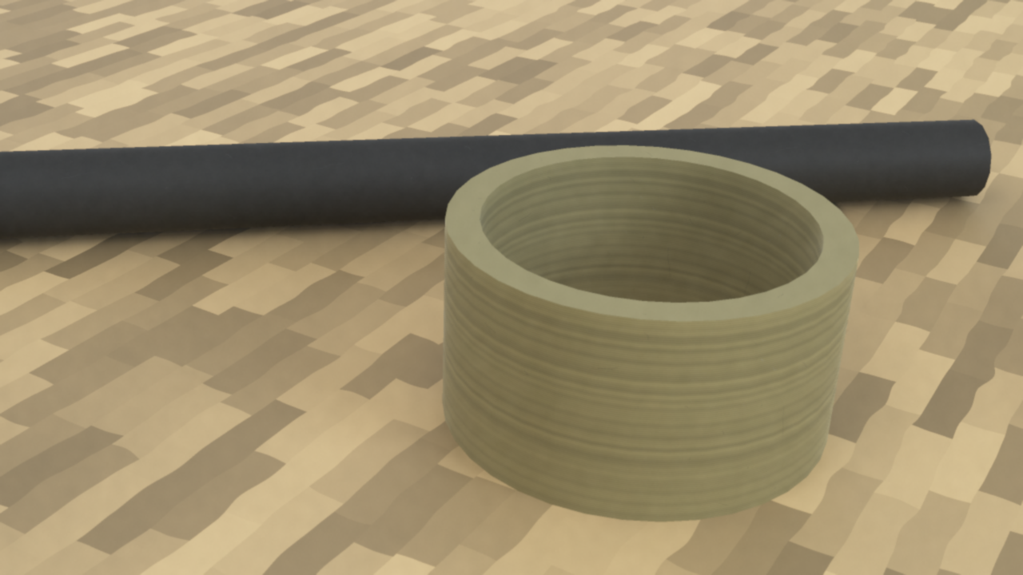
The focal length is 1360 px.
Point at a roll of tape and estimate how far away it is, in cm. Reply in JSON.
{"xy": [638, 367], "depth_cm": 26.6}
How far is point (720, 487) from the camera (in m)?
0.282
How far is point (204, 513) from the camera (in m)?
0.281
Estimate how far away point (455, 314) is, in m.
0.294
